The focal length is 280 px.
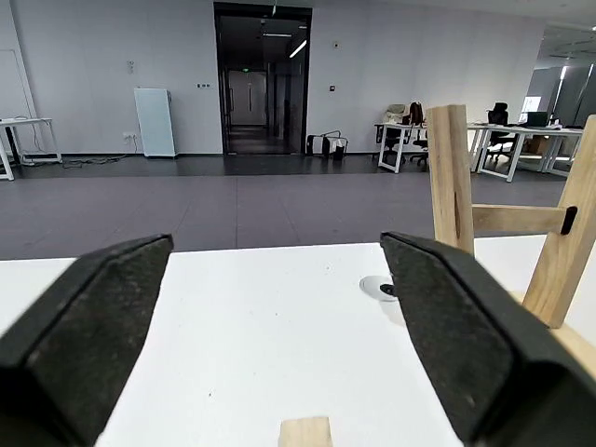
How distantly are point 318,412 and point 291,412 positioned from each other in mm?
23

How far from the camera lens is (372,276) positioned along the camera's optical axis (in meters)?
0.466

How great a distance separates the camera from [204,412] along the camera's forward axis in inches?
9.60

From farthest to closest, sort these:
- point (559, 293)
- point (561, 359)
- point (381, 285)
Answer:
point (381, 285) → point (559, 293) → point (561, 359)

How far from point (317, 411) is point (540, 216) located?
11.80 inches

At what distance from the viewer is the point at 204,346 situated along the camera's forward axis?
0.315 metres

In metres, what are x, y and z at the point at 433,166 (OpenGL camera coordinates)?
(0.148, 0.073, -0.302)

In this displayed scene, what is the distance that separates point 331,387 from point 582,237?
0.298 metres

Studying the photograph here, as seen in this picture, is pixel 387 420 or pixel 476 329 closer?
pixel 476 329

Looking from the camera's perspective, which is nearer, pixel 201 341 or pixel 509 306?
pixel 509 306

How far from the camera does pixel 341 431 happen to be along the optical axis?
22.9 centimetres

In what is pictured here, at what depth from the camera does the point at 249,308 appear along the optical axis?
0.380m

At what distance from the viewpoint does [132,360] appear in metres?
0.075

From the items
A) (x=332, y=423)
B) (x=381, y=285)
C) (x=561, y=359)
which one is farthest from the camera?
(x=381, y=285)

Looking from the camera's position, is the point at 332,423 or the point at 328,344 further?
the point at 328,344

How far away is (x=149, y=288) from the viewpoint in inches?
3.26

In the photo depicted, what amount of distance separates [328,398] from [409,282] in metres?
0.225

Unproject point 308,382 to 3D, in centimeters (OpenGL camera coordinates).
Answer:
(1.3, -14.3, -27.4)

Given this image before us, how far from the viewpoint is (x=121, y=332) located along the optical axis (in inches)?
2.76

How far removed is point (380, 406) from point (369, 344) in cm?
7.9

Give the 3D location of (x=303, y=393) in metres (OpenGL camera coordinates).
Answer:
(0.008, -0.148, -0.262)

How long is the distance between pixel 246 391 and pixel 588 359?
1.225ft

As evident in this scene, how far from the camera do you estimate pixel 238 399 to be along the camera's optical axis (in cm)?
25.5
